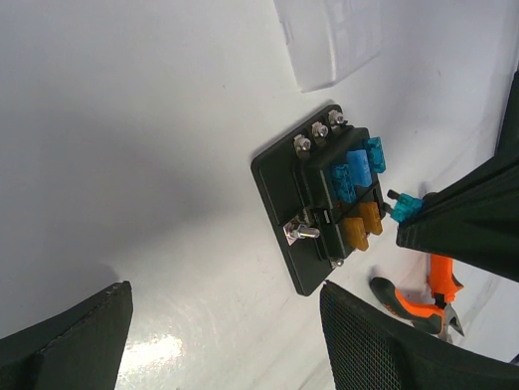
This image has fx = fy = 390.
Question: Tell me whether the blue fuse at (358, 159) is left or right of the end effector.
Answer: Right.

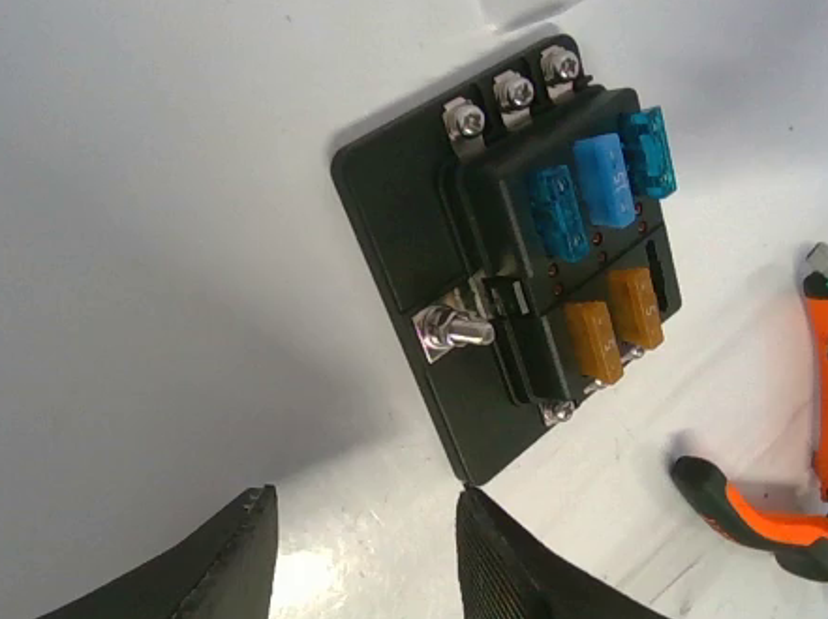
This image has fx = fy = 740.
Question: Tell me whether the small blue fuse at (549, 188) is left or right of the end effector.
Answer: Right.

